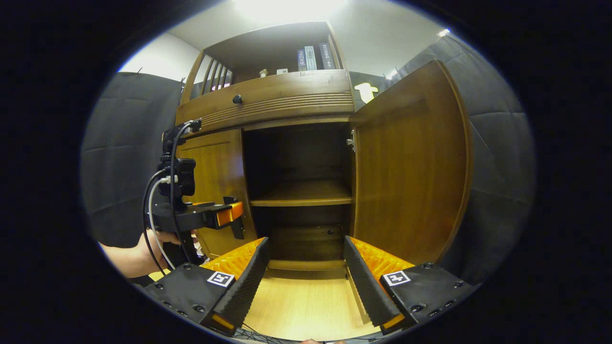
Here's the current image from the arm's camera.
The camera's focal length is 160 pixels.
which is nearer, pixel column 381, row 273 or pixel column 318, row 192
Tell me briefly. That's pixel column 381, row 273.
which is nearer, pixel column 302, row 287 or pixel column 232, row 153
Tell me briefly. That's pixel column 232, row 153.
which is nearer, pixel column 297, row 217 or pixel column 355, row 77
Tell me briefly. That's pixel column 297, row 217.
Report the depth value at pixel column 248, row 181. Tell me briefly. 384 millimeters, roughly.
Pixel column 355, row 77 from pixel column 232, row 153, distance? Tell me briefly. Around 1178 millimeters, point to point.
